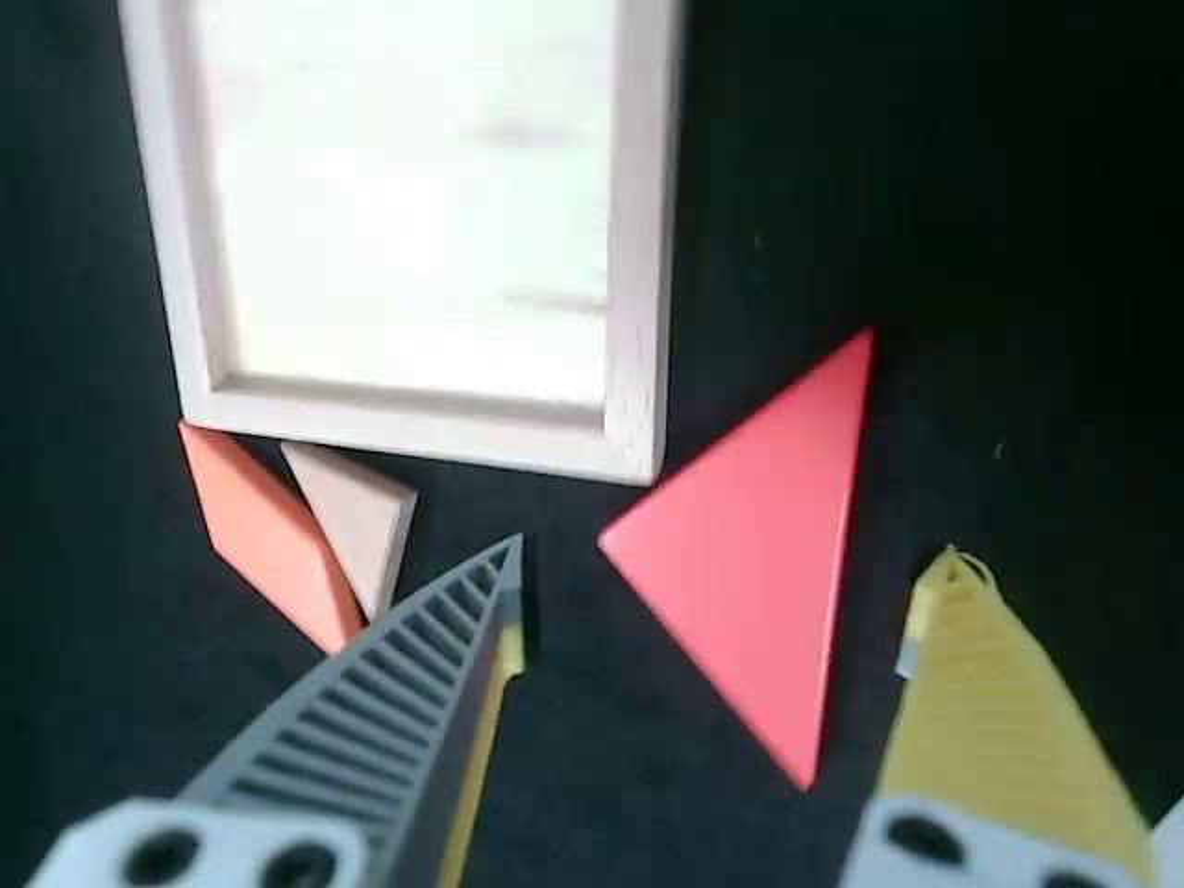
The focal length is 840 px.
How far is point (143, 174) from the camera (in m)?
0.203
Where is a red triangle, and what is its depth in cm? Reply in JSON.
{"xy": [729, 550], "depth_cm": 16.8}
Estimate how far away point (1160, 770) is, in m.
0.154
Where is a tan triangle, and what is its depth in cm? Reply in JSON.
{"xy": [363, 507], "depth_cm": 19.5}
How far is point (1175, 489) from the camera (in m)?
0.140
